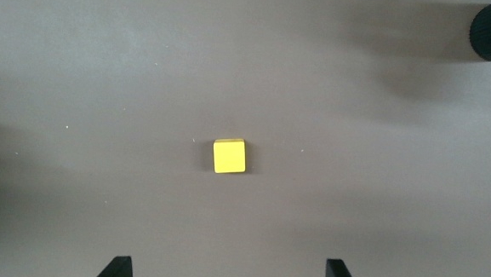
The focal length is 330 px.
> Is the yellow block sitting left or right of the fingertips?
left
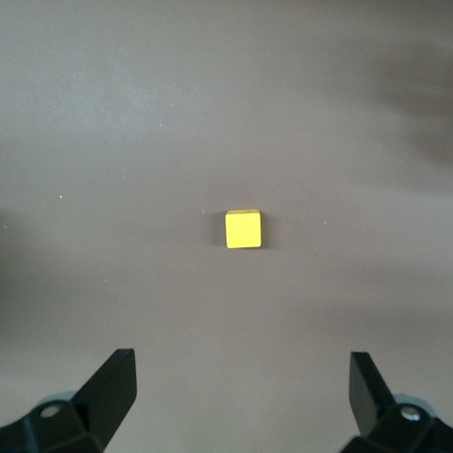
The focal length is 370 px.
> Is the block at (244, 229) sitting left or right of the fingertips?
left
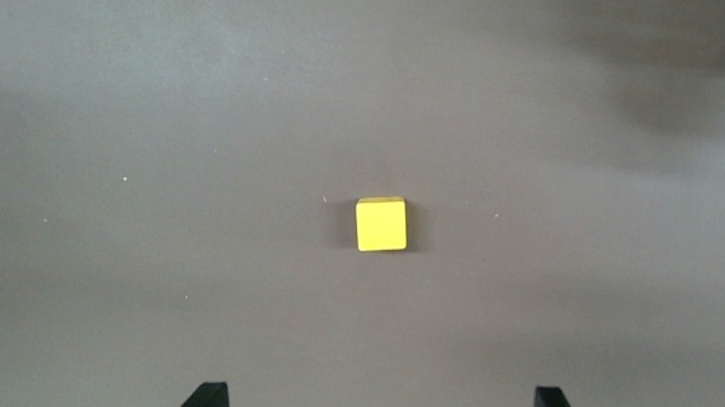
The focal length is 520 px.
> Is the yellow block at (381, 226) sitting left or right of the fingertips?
left
